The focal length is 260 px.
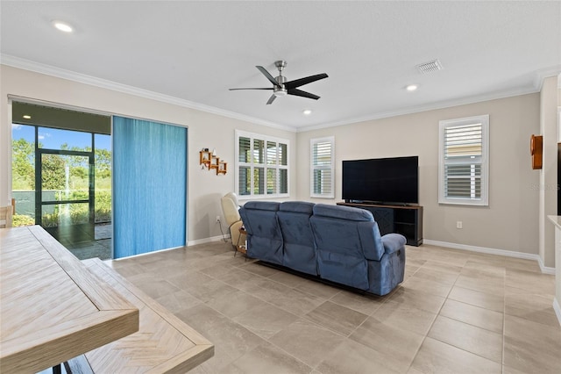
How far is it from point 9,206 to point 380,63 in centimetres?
417

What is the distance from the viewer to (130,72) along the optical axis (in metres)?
3.75

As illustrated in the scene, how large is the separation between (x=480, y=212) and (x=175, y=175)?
562 centimetres

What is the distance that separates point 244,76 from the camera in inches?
154

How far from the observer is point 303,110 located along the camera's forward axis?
5699 millimetres

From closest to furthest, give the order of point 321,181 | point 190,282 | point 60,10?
point 60,10 → point 190,282 → point 321,181

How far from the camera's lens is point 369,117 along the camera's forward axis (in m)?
6.14

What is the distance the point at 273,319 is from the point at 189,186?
3478 millimetres

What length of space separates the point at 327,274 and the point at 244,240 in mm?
1882

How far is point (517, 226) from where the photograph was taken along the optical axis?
4406 millimetres

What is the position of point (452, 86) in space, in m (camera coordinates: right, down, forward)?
(2.78, -1.62, 4.26)

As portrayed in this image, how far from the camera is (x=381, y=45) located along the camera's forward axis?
118 inches

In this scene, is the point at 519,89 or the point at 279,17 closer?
the point at 279,17

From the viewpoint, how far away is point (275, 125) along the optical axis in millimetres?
7008

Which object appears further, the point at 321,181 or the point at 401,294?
the point at 321,181

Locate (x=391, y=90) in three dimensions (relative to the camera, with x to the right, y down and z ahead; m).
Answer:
(1.88, -1.63, 4.49)

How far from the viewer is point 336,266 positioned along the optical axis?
3023mm

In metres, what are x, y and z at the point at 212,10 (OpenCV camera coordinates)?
(-0.62, -1.62, 2.42)

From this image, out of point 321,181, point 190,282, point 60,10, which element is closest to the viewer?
point 60,10

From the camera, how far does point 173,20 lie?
258cm

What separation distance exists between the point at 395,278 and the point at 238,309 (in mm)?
1758

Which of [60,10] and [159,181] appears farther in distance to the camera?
[159,181]

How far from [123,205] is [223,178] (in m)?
2.03
